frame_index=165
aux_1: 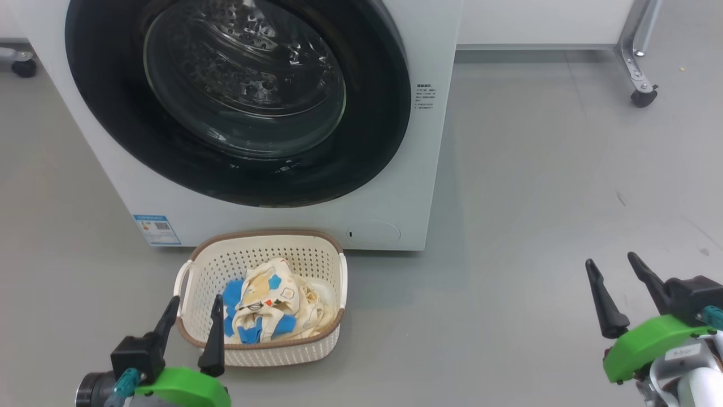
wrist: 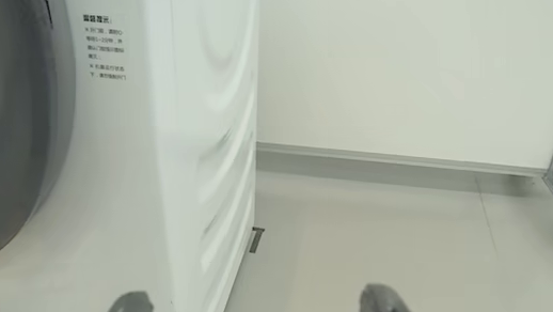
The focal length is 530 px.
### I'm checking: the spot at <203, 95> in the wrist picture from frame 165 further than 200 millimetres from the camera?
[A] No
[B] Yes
[B] Yes

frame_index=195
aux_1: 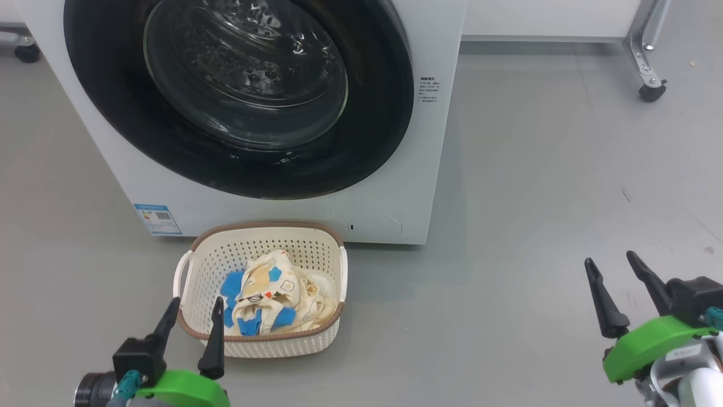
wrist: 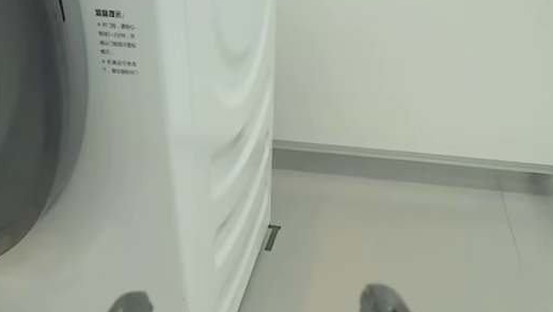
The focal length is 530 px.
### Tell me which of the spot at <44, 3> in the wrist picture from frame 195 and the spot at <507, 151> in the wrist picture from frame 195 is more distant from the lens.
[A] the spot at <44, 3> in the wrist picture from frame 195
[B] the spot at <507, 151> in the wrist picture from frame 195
[B] the spot at <507, 151> in the wrist picture from frame 195

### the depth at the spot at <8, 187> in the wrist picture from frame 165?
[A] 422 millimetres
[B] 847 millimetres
[A] 422 millimetres

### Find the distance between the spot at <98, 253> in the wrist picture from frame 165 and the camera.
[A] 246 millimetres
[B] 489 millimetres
[B] 489 millimetres

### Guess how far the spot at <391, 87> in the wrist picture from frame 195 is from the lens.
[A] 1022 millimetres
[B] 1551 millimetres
[A] 1022 millimetres

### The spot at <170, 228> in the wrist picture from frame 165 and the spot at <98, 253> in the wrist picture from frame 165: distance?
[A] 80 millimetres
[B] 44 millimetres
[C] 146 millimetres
[A] 80 millimetres

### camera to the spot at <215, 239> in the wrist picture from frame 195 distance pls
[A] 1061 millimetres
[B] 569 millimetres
[B] 569 millimetres

